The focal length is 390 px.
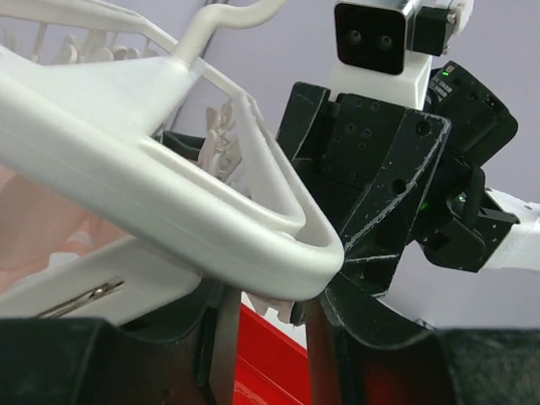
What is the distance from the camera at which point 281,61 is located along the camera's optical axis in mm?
781

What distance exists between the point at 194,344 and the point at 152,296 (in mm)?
30

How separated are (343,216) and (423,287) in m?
0.737

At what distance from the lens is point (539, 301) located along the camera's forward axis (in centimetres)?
81.6

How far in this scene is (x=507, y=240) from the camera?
32.4cm

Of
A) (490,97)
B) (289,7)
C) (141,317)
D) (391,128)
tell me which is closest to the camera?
(141,317)

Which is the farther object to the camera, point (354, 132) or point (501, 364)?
point (354, 132)

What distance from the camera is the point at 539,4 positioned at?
63.9cm

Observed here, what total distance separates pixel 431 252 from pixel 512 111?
0.541 meters

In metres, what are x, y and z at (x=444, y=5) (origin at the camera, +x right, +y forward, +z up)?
(0.092, 0.205, 0.104)

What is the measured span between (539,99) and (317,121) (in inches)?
25.80

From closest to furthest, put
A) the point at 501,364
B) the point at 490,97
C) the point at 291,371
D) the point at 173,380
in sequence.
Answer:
the point at 501,364, the point at 173,380, the point at 490,97, the point at 291,371

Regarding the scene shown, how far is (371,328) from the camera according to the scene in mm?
72

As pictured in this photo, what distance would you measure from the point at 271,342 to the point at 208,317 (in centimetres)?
51.0

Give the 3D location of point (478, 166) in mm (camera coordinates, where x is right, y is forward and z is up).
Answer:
(158, 298, 28)

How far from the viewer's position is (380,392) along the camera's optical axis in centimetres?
4.8

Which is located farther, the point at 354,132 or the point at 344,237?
the point at 354,132

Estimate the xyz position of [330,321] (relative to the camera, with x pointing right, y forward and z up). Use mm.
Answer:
(12, 77, -23)

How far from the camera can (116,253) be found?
0.296 feet

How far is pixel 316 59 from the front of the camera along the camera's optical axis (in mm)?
760

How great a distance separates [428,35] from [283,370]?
0.494 m

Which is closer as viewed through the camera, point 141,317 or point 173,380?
point 173,380

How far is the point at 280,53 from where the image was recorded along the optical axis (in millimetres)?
775
